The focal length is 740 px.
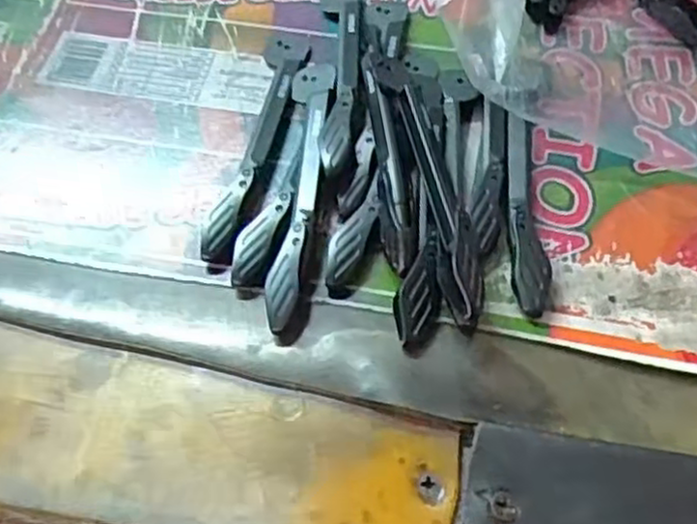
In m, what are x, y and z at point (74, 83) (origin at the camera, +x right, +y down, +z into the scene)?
(-0.109, -0.071, 0.296)

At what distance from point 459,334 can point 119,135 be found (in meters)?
0.150

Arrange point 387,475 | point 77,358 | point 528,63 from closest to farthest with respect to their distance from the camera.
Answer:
point 387,475 < point 77,358 < point 528,63

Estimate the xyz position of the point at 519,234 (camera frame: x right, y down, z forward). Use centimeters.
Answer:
(5.5, -0.9, 23.9)

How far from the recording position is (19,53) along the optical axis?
30.6 cm

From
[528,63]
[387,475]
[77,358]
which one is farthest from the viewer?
[528,63]

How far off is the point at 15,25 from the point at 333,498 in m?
0.239

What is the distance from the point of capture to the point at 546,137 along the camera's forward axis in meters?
0.270

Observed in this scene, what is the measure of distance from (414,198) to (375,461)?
0.275 feet

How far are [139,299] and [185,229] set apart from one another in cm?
3.1

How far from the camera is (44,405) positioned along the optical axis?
22.6cm

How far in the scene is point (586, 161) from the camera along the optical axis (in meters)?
0.265

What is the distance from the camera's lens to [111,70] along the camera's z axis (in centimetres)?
30.0

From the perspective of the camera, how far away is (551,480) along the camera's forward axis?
200 millimetres

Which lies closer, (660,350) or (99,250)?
(660,350)

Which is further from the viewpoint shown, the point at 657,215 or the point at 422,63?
the point at 422,63

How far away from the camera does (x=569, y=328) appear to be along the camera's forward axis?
9.05 inches

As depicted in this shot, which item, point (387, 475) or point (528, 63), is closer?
point (387, 475)

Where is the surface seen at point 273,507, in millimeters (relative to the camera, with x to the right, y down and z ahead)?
(-21, 68, 208)

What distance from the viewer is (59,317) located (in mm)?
238

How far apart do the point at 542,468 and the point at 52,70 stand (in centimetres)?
23.9

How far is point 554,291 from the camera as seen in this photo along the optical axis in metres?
0.237

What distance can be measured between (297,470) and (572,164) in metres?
0.143
